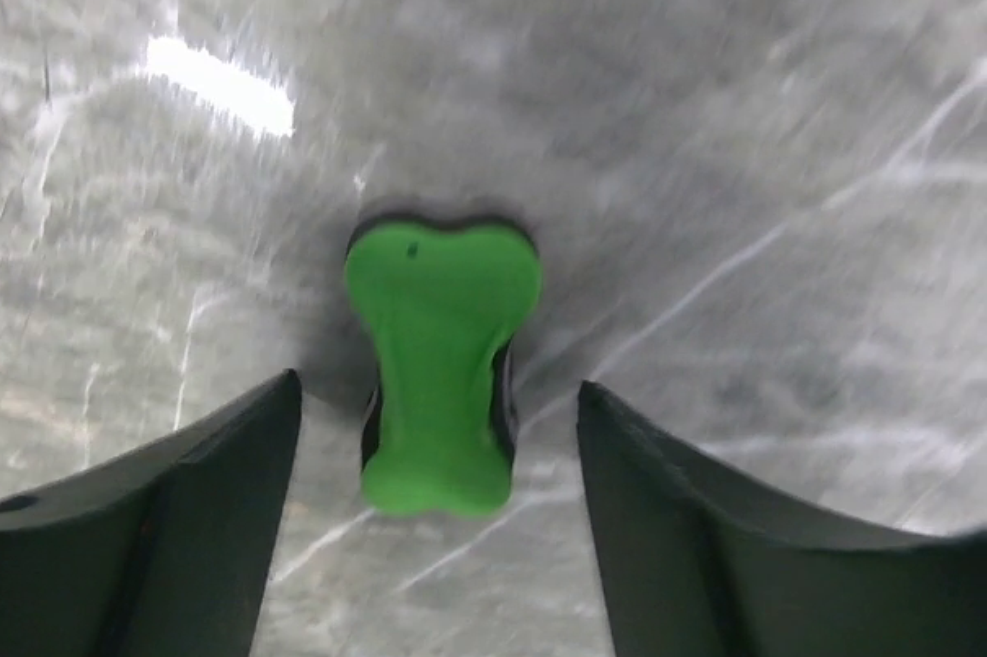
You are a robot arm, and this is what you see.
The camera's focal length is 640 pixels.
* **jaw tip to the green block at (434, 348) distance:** 2.7 centimeters
